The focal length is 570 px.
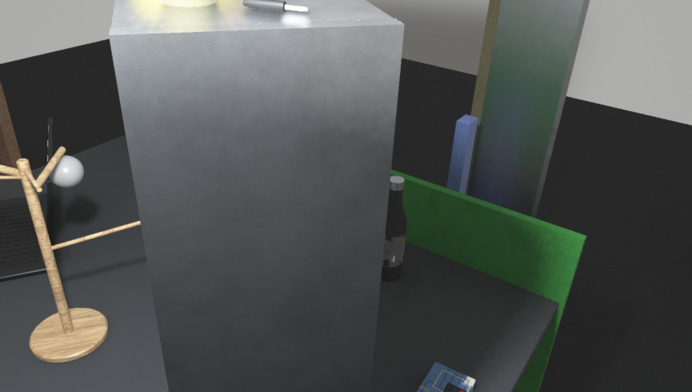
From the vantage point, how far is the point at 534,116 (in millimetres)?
2002

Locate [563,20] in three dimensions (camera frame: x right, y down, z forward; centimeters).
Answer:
(69.5, -56.2, 182.0)

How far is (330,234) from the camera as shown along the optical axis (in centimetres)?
49.6

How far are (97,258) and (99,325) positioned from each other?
0.768 feet

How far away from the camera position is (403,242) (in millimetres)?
1168

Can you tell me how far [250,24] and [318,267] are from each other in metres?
0.219

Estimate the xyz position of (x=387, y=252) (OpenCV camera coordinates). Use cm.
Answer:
(8.4, 11.6, 116.6)

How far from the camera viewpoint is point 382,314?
3.660ft

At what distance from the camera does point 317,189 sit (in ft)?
1.537

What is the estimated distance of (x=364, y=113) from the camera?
17.58 inches

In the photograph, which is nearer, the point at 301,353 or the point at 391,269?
the point at 301,353

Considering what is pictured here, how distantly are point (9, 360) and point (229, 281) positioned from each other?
28.16 inches

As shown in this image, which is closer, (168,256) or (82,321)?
(168,256)

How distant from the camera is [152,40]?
0.372m

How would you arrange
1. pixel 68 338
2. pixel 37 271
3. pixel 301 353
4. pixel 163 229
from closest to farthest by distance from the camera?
pixel 163 229 < pixel 301 353 < pixel 68 338 < pixel 37 271

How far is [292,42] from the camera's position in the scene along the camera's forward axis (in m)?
0.401

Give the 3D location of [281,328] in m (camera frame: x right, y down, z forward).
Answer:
(-0.060, 0.124, 0.534)

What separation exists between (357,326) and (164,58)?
0.316 meters

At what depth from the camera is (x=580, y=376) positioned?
2137mm

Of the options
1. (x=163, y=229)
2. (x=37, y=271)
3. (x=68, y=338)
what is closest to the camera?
(x=163, y=229)

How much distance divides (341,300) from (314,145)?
0.168 m
